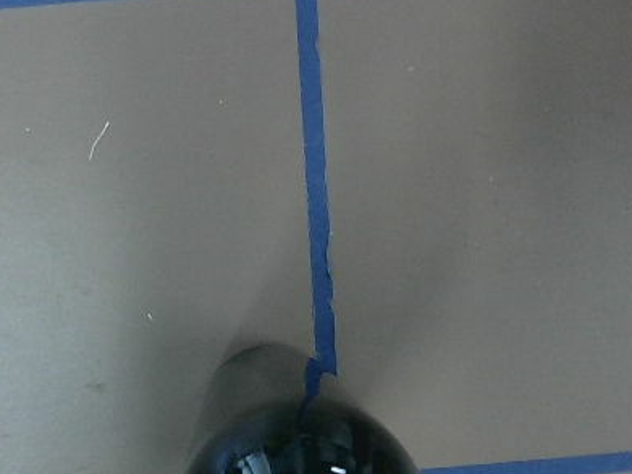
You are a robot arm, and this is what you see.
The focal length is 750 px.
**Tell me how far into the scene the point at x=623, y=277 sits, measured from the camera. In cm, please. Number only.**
37.2

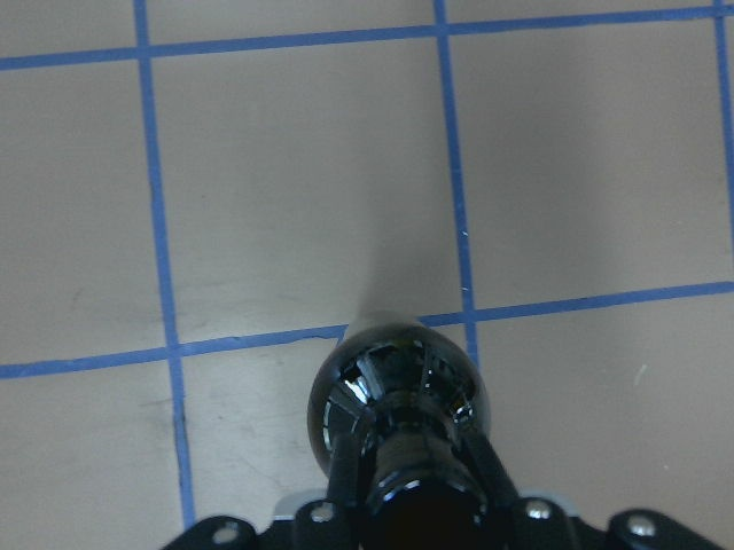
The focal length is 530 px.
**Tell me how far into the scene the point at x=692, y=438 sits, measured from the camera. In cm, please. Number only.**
45.5

